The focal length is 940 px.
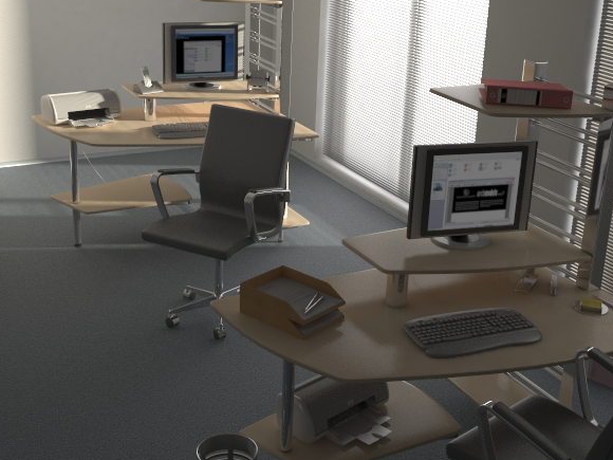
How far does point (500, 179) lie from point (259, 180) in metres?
1.58

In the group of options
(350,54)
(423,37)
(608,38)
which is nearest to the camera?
(608,38)

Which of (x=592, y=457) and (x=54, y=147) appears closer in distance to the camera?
(x=592, y=457)

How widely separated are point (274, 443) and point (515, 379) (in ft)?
4.35

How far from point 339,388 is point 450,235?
2.40 ft

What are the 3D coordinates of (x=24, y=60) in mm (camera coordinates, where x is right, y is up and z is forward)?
(-2048, 1237, 6980)

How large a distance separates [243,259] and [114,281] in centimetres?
78

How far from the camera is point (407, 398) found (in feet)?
12.4

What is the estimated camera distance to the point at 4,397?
13.9 ft

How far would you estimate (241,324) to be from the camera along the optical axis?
336cm

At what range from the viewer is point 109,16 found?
23.5ft

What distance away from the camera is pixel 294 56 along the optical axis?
7535 mm

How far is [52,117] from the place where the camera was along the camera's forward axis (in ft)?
18.3

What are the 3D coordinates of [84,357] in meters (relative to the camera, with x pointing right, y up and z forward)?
(-1.05, -0.60, 4.57)

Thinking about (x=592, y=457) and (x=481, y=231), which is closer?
(x=592, y=457)

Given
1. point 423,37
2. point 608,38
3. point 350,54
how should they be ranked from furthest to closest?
point 350,54
point 423,37
point 608,38

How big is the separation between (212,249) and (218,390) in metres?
0.66

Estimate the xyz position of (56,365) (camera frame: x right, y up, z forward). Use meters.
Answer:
(-1.16, -0.63, 4.50)

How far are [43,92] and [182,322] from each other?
2959 mm

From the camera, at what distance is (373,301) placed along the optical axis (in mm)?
3551

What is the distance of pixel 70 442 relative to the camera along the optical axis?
3932 millimetres

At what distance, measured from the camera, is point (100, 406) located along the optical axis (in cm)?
418

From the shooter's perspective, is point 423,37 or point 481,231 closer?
point 481,231
